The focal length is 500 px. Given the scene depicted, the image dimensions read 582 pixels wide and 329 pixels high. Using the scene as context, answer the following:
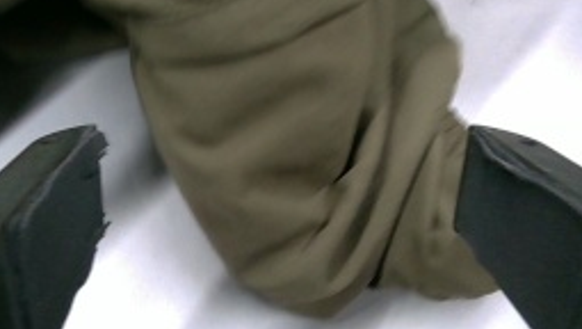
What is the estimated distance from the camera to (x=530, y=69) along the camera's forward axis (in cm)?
19.9

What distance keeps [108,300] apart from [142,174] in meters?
0.040

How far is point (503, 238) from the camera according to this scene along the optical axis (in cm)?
8.9

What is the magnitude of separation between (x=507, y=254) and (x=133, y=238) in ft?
0.325

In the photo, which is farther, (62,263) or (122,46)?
(122,46)

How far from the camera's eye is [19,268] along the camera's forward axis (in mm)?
66

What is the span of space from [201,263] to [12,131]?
79 millimetres

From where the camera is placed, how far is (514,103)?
188mm

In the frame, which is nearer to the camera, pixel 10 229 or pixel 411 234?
pixel 10 229

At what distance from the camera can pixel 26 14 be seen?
183mm

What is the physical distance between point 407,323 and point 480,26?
13.0 centimetres

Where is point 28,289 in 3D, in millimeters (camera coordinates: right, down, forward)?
(-37, 18, 67)

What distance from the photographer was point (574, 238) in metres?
0.074

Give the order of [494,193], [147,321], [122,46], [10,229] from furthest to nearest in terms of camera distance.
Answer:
[122,46] > [147,321] > [494,193] > [10,229]

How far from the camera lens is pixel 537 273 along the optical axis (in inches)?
3.21

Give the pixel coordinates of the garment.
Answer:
(277, 103)

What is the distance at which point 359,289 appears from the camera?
0.142 meters

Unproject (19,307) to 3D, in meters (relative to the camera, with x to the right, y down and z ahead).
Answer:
(-0.038, 0.020, 0.067)
